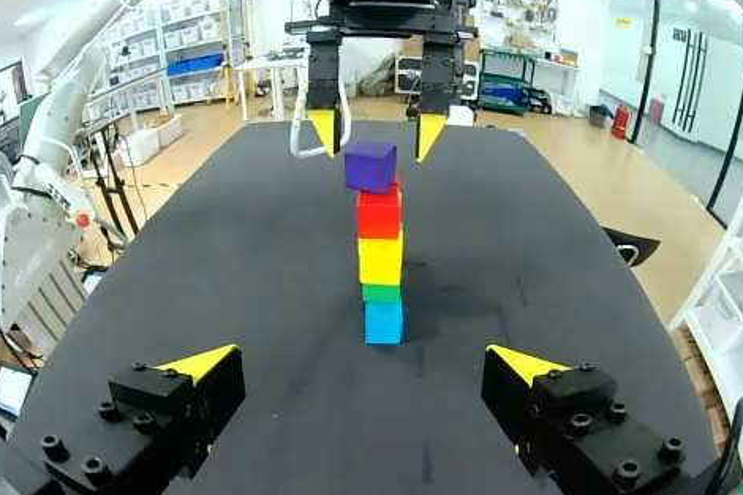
For this image, determine the depth of the red cube at (377, 209). Answer: 23.2 centimeters.
For a two-finger grasp, how wide is the purple cube at (370, 162)? Answer: 3.4 centimeters.
Need depth of the purple cube at (370, 162) from the camera. Answer: 22.5 centimeters.
Guess how far the yellow cube at (381, 256) is from the lens. Answer: 24.1 centimeters.
